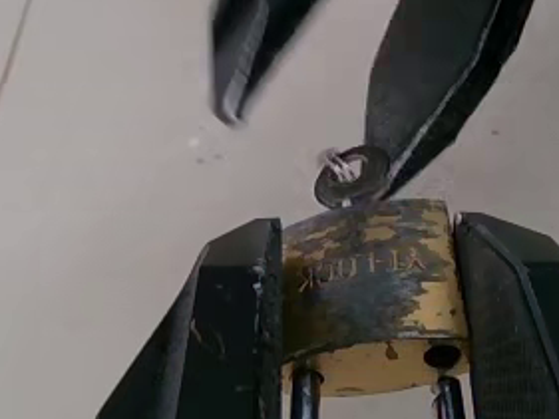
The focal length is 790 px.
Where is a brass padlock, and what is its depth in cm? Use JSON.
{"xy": [376, 318], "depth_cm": 8.7}
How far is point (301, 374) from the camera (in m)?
0.09
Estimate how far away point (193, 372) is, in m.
0.07
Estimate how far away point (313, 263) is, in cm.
9.6
